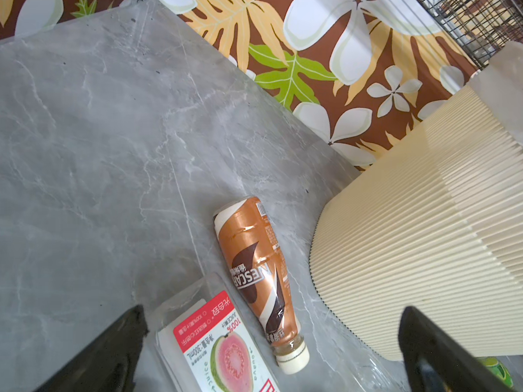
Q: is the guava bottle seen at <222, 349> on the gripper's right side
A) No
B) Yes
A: A)
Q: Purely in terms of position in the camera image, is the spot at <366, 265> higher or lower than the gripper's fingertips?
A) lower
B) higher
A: B)
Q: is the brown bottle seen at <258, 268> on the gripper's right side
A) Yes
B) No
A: B)
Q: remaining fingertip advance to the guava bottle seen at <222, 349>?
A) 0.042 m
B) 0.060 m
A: B)
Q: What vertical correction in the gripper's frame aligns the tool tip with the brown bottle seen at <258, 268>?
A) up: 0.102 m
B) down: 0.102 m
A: B)
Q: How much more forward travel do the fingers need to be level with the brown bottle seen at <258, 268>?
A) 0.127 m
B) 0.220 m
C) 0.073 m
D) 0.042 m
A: A)
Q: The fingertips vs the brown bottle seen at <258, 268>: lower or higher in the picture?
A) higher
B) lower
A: B)
